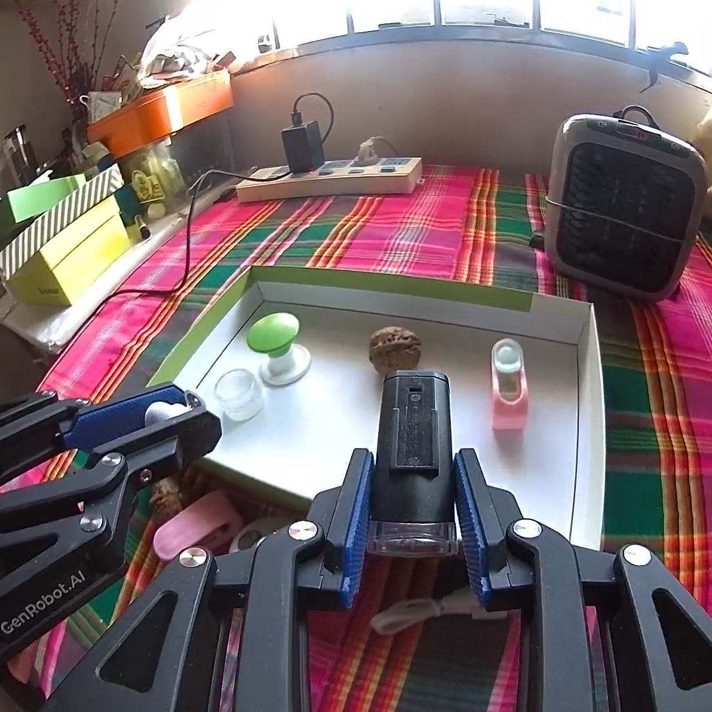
To grasp the black bike light seen at x=413, y=488, the gripper must open about 2.4 centimetres.
Looking at the power strip seen at x=393, y=175 and the black bike light seen at x=413, y=488, the camera sits closer to the black bike light.
In this image, the depth of the small heater seen at x=626, y=186 is roughly 19.5 centimetres.
